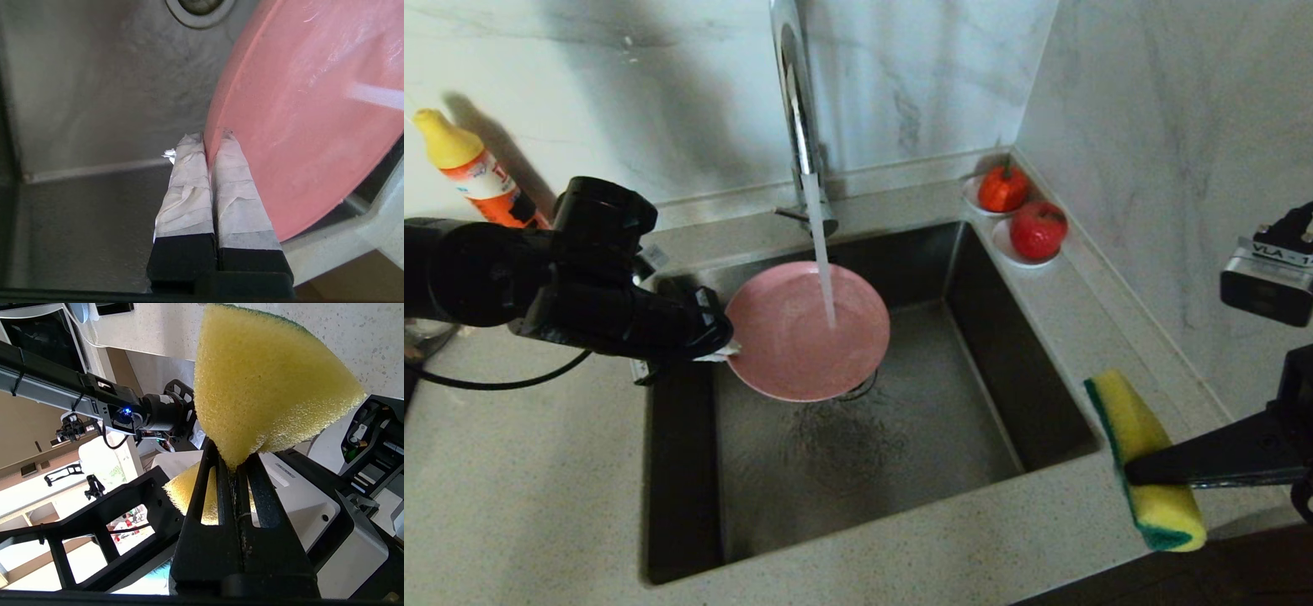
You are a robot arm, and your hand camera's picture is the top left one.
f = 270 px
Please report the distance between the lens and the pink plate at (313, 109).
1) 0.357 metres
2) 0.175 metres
2)
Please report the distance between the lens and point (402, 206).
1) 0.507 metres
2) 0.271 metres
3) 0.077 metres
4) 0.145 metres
1)
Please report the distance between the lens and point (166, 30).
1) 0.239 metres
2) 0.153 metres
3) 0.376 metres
3)
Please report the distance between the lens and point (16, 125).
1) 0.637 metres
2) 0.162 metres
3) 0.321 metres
3)
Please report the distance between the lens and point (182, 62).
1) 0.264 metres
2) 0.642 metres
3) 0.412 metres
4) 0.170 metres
3)
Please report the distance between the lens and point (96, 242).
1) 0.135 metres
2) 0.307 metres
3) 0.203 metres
2)
